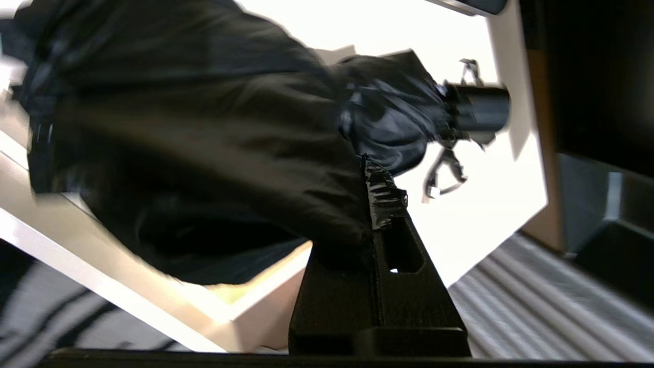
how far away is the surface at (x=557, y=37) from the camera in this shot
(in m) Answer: About 0.401 m
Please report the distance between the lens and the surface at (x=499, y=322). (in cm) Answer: About 62.0 cm
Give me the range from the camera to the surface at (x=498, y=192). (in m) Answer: About 0.435 m
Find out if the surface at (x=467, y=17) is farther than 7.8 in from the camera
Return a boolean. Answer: True
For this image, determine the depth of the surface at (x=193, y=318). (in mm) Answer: About 334 mm
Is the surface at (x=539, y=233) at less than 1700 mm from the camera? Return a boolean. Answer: True
